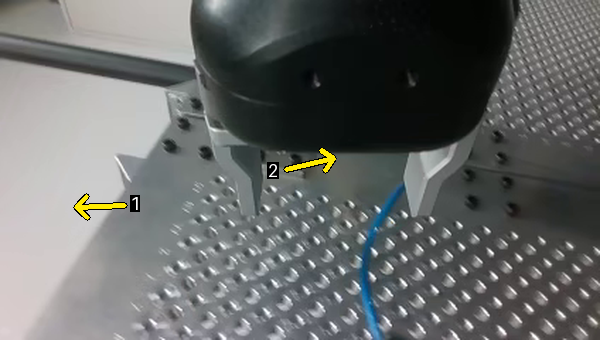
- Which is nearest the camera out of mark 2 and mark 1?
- mark 2
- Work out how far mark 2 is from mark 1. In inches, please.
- ~41.1 inches
